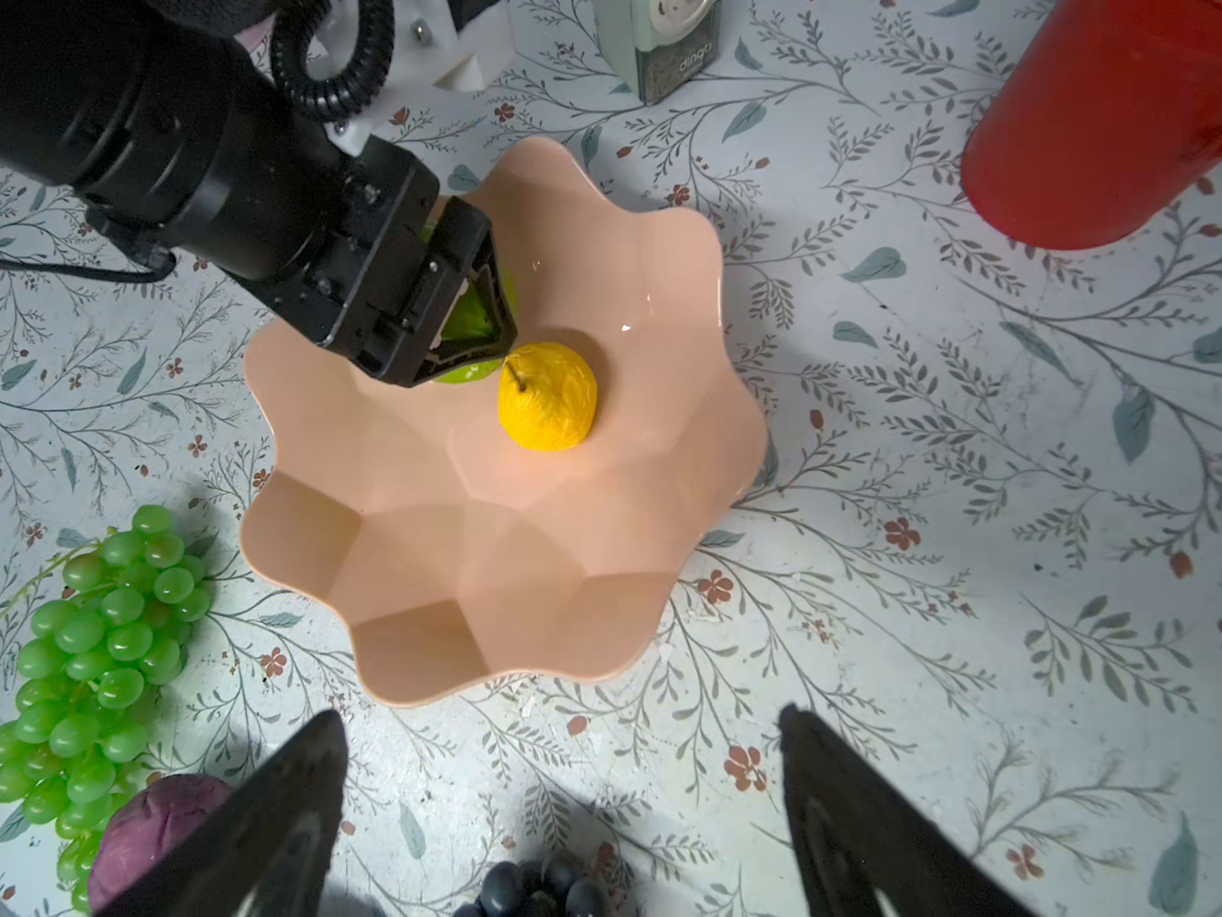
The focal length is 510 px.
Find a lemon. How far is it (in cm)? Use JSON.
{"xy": [550, 387], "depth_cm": 25.4}
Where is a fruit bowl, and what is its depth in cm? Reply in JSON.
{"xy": [489, 558], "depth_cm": 27.0}
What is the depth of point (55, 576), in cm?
34.0
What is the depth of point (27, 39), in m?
0.107
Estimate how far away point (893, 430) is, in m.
0.257
